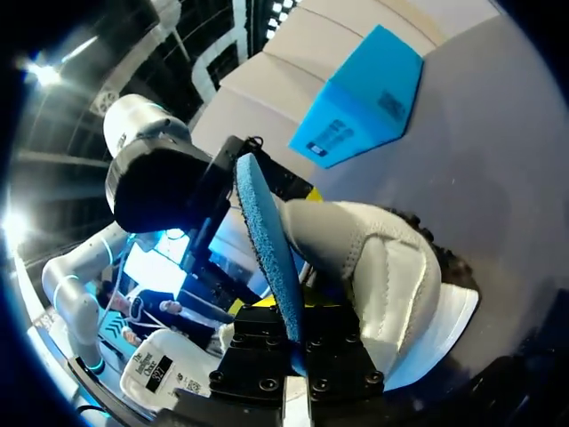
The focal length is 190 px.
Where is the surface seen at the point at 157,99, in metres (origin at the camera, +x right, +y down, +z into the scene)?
(-3.335, -2.856, 2.828)

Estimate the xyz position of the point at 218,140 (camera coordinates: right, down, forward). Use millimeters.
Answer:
(-773, -769, 1600)

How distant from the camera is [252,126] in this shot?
1.576 m

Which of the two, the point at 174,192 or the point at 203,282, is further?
the point at 203,282

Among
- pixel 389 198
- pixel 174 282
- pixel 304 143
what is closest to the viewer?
pixel 389 198

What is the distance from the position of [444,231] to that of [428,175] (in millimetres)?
74

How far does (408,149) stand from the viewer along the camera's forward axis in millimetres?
215

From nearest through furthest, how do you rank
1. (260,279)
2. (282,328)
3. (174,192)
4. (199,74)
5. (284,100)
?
(282,328)
(174,192)
(260,279)
(284,100)
(199,74)

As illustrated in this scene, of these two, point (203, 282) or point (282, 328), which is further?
point (203, 282)

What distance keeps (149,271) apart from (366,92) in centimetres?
200.8

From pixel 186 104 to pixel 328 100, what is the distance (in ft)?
17.770

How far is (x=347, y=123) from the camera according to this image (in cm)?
29.2

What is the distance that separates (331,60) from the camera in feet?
5.050

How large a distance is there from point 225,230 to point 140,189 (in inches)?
71.01

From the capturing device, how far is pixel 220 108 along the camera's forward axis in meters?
1.503

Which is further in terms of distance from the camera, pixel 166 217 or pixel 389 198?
pixel 389 198

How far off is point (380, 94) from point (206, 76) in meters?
5.428

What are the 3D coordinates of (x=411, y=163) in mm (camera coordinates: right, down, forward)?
(143, -70, 198)

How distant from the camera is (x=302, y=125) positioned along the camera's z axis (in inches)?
15.12

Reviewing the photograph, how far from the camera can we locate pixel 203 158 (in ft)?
0.439

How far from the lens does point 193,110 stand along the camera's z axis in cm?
394.0

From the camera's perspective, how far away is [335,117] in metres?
0.293
